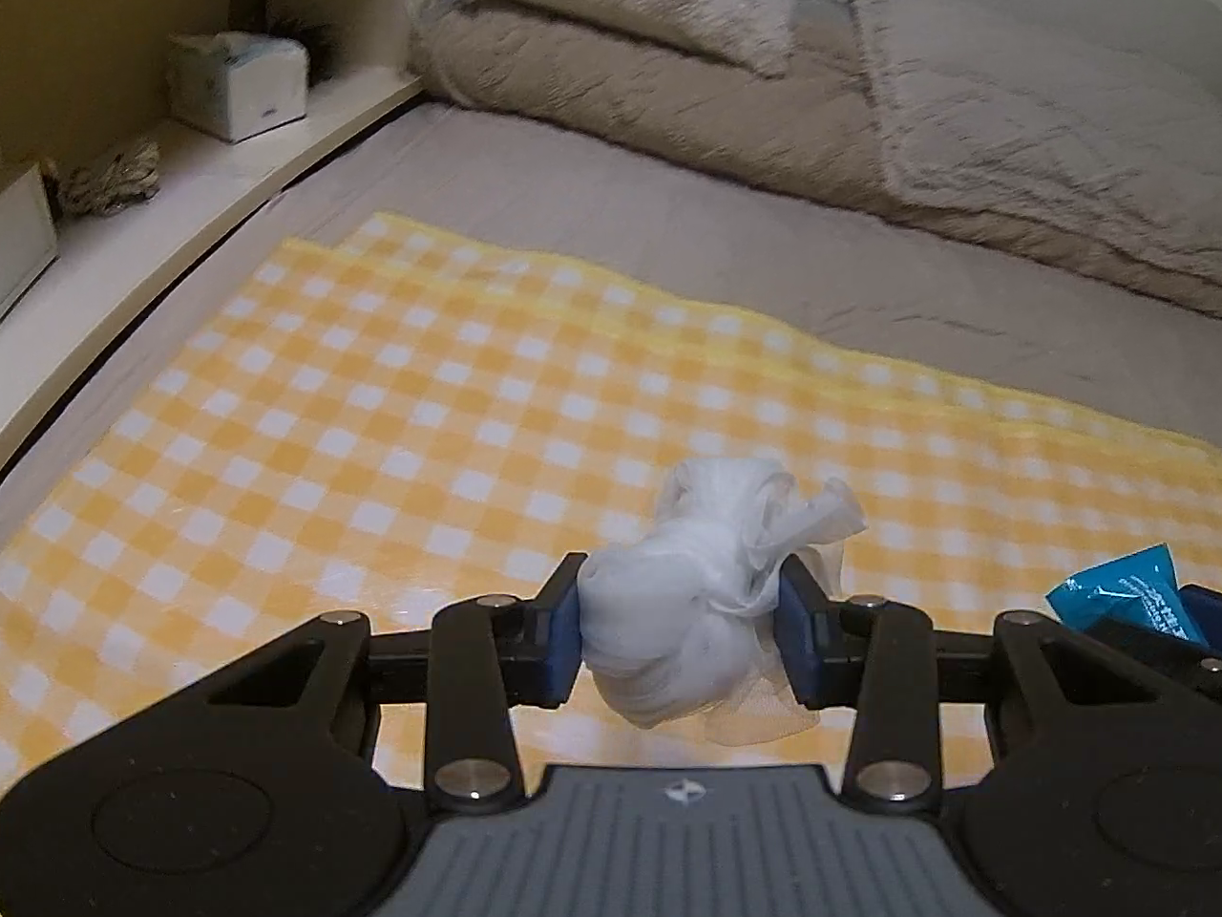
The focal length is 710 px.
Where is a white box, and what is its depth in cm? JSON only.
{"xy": [236, 84], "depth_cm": 48.9}
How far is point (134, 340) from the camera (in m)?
0.35
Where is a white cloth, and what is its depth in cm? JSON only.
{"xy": [676, 607], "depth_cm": 13.0}
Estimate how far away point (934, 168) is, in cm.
70.0
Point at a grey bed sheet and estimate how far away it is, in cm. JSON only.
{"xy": [852, 279], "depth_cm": 61.5}
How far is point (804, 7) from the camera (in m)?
0.81
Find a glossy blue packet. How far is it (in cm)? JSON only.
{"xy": [1132, 589], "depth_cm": 17.3}
